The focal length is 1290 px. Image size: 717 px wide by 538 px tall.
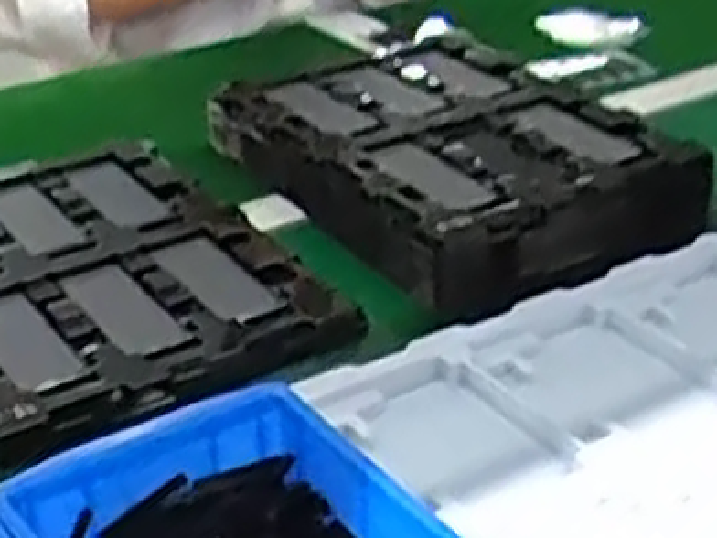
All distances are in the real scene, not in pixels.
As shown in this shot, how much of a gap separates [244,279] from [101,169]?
184mm

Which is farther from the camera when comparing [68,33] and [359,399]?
[68,33]

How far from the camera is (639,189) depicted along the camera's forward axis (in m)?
0.838

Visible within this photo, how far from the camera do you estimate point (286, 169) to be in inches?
33.75

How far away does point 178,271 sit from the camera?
760 millimetres

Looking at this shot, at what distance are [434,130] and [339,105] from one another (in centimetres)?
7.9

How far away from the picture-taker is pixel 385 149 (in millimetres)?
857

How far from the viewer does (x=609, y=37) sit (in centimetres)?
122.8

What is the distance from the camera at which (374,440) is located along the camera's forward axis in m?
0.624

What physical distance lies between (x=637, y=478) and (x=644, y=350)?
138mm

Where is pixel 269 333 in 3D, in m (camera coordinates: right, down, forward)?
(-0.048, 0.035, 0.692)

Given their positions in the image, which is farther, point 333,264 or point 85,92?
point 85,92

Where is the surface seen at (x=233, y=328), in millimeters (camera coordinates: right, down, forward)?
(-68, 32, 703)

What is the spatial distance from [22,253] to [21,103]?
0.258 m

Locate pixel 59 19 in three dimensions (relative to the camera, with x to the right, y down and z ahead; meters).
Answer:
(-0.288, -0.240, 1.252)

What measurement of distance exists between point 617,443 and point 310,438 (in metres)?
0.159

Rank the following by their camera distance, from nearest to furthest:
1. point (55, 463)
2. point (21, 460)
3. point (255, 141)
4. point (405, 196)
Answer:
point (55, 463) → point (21, 460) → point (405, 196) → point (255, 141)

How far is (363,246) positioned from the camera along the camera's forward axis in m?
0.806

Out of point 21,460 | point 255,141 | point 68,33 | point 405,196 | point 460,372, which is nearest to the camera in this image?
point 21,460

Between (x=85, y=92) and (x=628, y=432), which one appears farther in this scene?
(x=85, y=92)

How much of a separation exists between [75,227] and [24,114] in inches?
8.72

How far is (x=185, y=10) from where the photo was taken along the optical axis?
50.85 inches

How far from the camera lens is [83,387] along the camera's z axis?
2.094 ft
